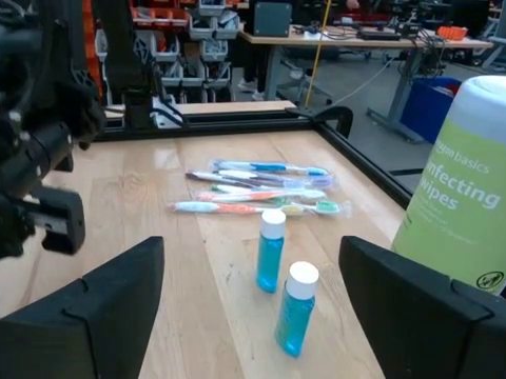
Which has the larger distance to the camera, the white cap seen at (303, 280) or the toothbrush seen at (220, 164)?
toothbrush
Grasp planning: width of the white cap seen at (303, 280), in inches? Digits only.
0.8
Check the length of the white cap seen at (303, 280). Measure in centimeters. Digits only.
2.8
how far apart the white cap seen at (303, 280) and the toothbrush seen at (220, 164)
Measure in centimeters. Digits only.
33.8
